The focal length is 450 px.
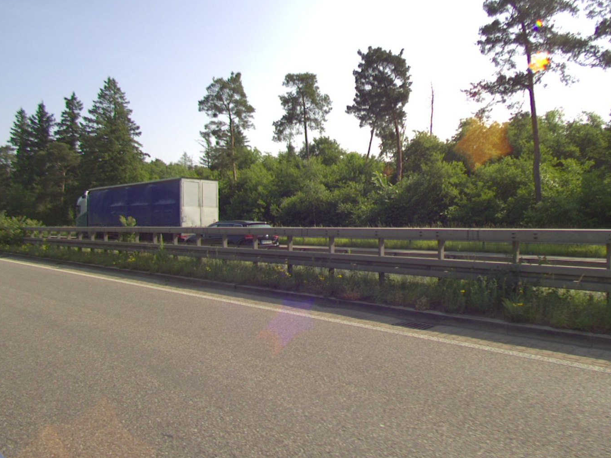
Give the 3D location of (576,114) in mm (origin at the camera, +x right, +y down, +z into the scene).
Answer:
(34642, -14176, 55264)

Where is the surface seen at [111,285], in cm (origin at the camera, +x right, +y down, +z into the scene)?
(-477, 135, 1144)

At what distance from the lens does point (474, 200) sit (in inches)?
1472

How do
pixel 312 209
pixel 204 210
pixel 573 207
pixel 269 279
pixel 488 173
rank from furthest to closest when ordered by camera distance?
pixel 312 209 → pixel 488 173 → pixel 573 207 → pixel 204 210 → pixel 269 279

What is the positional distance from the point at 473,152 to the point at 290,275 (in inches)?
1573

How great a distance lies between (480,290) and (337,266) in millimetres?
3278

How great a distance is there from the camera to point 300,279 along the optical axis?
9.57m

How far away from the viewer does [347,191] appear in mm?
43302

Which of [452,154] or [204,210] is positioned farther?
[452,154]

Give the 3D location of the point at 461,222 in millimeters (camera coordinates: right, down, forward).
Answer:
(11977, -462, 33860)

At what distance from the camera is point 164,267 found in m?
12.9

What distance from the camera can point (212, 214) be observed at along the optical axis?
82.9 ft

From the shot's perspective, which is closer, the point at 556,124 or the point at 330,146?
the point at 556,124

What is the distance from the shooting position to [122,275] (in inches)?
549

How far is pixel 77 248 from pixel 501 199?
3027 centimetres

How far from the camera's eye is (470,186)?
3376cm

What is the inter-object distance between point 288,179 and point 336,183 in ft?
28.4

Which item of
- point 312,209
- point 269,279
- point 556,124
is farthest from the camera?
point 556,124

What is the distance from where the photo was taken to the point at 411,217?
118 ft

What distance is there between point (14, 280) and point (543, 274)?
13012 mm

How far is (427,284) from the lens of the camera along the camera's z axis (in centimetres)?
851

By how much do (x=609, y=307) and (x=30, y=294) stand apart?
36.0ft

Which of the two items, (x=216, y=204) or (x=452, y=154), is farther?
(x=452, y=154)
